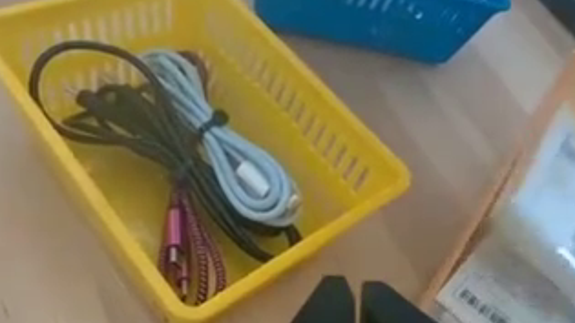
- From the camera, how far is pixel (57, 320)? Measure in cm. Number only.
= 22.2
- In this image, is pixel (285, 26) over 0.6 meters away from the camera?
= Nope
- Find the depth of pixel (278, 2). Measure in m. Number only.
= 0.352
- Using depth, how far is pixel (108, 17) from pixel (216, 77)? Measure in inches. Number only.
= 2.3
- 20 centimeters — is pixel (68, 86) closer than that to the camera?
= Nope
